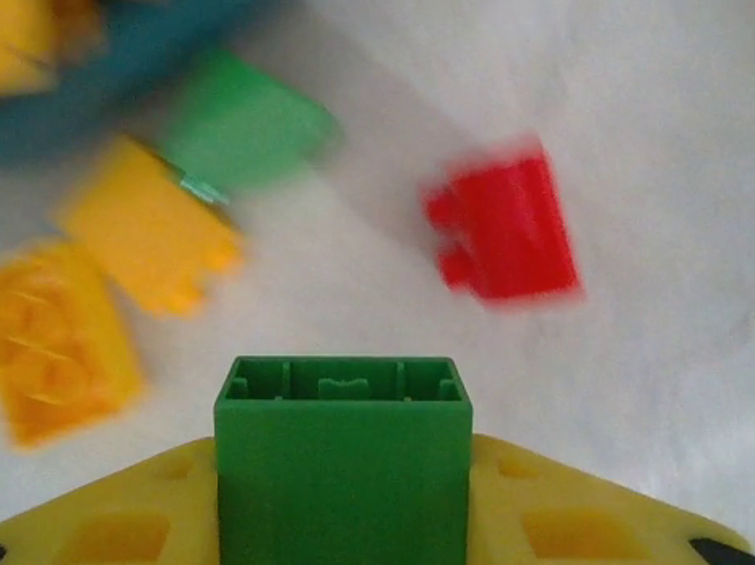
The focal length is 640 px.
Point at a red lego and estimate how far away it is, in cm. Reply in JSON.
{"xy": [502, 234], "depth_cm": 13.1}
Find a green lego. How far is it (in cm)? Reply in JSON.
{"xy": [343, 466], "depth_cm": 7.4}
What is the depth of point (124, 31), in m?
0.177
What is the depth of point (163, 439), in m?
0.184
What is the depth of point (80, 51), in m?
0.170
